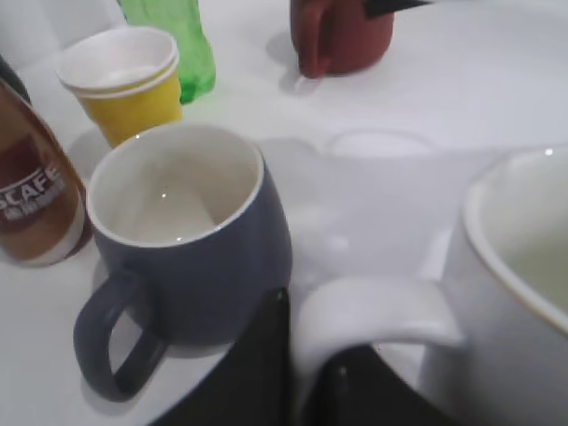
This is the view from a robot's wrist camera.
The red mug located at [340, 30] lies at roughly 35.6cm from the camera.
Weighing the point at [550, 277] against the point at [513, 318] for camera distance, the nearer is the point at [513, 318].
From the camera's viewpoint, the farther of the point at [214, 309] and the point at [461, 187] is the point at [461, 187].
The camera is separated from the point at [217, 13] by 49.6cm.
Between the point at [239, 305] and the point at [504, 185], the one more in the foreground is the point at [504, 185].
